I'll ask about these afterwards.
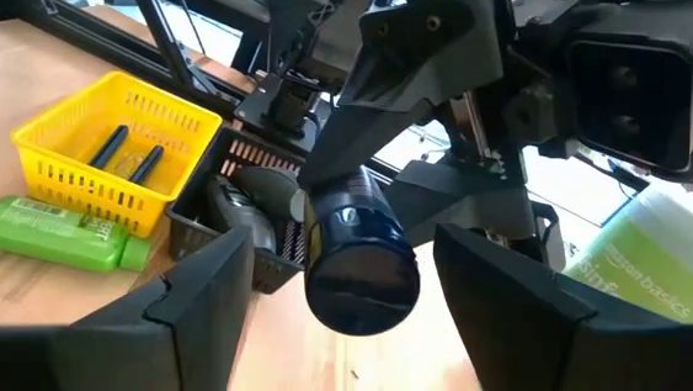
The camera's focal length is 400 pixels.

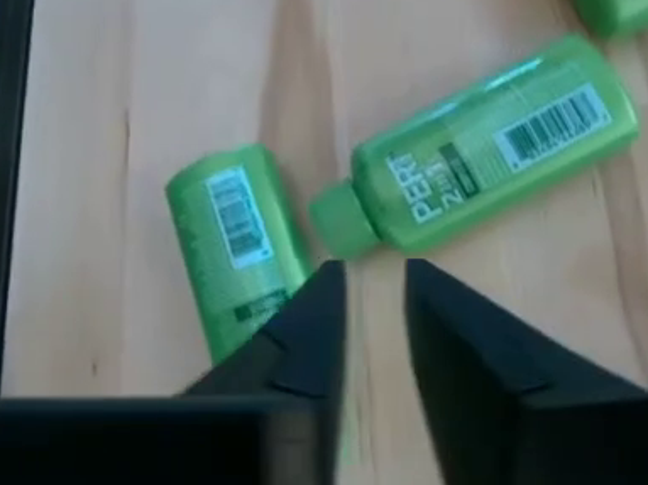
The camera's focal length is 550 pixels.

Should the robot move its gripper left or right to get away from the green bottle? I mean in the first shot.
Right.
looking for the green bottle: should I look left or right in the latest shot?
Right.
